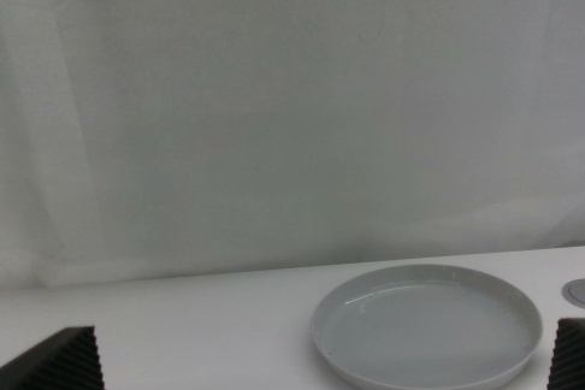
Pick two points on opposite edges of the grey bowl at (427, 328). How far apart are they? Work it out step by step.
True span ~ 18.2 cm
Edges: (312, 333), (542, 333)
Span in the image = 542 - 312 = 230 px
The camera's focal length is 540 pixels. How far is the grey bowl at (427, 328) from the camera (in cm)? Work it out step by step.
Depth = focal length * true span / span in the image = 540 * 18.2 / 230 = 42.7 cm
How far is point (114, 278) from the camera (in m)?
0.64
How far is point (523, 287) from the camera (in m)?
0.52
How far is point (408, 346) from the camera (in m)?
0.45
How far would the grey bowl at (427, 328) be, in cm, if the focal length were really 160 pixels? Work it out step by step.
Depth = focal length * true span / span in the image = 160 * 18.2 / 230 = 12.7 cm
